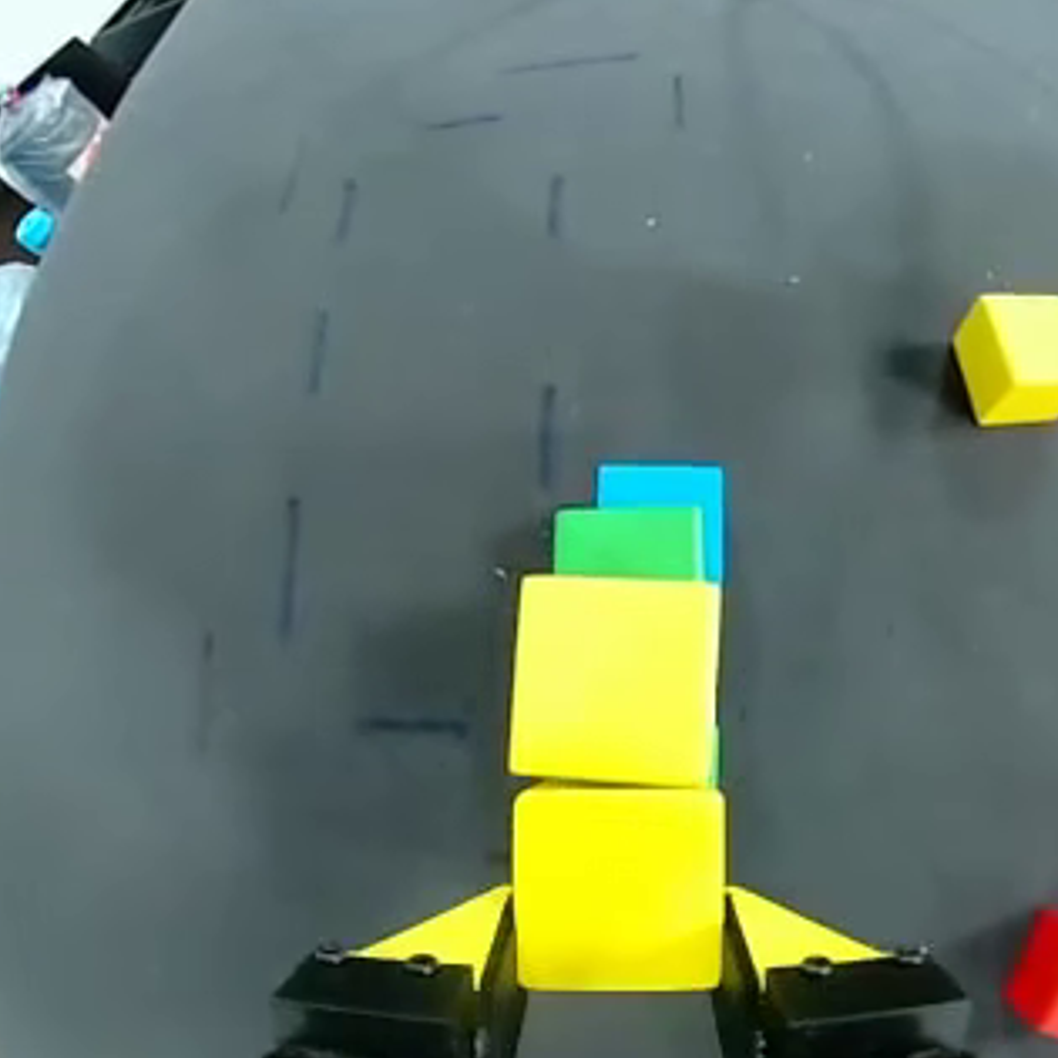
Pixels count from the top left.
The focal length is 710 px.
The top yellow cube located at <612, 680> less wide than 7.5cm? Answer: yes
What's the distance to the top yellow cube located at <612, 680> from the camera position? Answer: approx. 10.5cm
